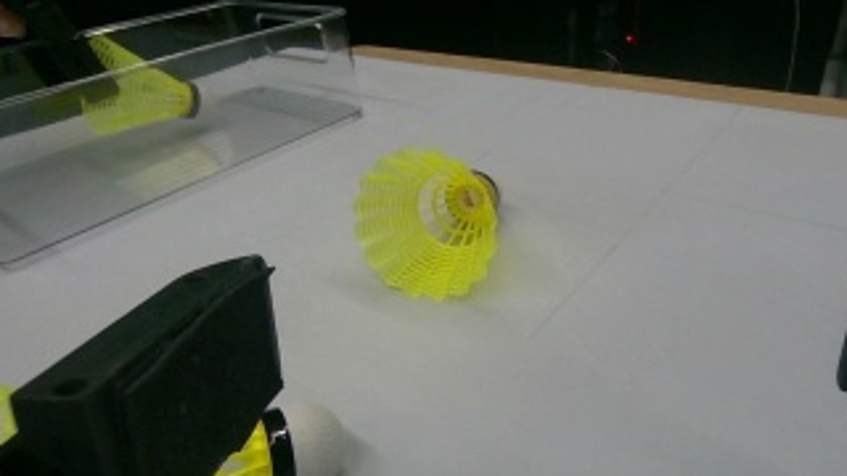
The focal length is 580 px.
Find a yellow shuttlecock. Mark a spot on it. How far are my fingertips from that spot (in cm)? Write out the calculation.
Where the fingertips would meet: pixel (555, 292), depth ≈ 11.2 cm
Yellow shuttlecock: pixel (427, 202), depth ≈ 25.1 cm
Forward = object depth − fingertip depth = 25.1 − 11.2 = 13.9 cm
Right of the fingertips ≈ -4.5 cm
Down from the fingertips ≈ -3.1 cm
Straight-line distance = √(forward² + right² + down²) = √(13.9² + (-4.5)² + (-3.1)²) = 14.9 cm
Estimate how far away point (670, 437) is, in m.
0.179
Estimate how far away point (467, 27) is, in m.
1.387
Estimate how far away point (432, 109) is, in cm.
44.6
